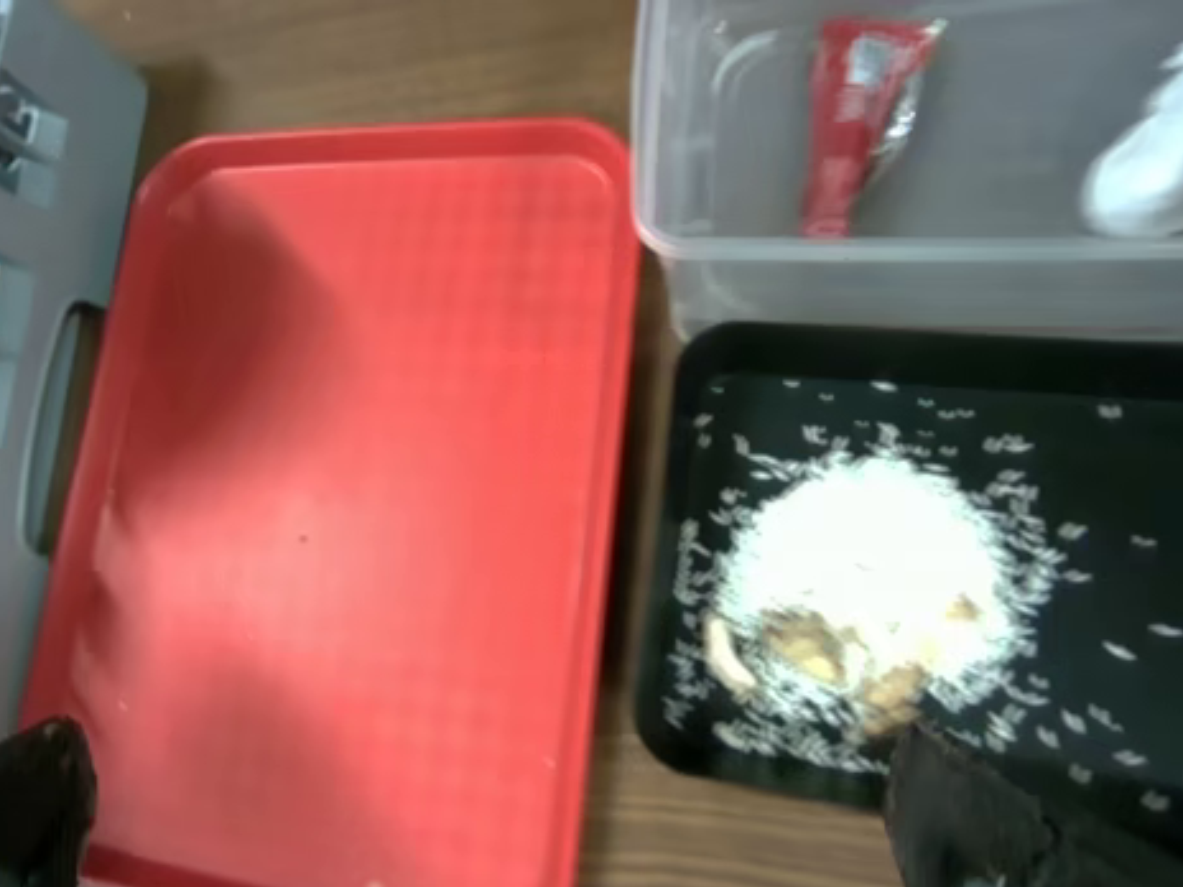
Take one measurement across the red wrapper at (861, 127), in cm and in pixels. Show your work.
Physical size ≈ 4.0 cm
Edge pixels: (811, 117), (901, 135)
Size in the image = sqrt((901 - 811)^2 + (135 - 117)^2) = 92 px
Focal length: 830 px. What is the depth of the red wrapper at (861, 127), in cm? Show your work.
Depth = focal length * physical size / size in the image = 830 * 4.0 / 92 = 36.1 cm
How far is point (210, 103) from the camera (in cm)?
50.9
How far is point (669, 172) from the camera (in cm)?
31.9
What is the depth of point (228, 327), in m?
0.46
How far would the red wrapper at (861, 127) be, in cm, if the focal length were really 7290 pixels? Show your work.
Depth = focal length * physical size / size in the image = 7290 * 4.0 / 92 = 317.0 cm
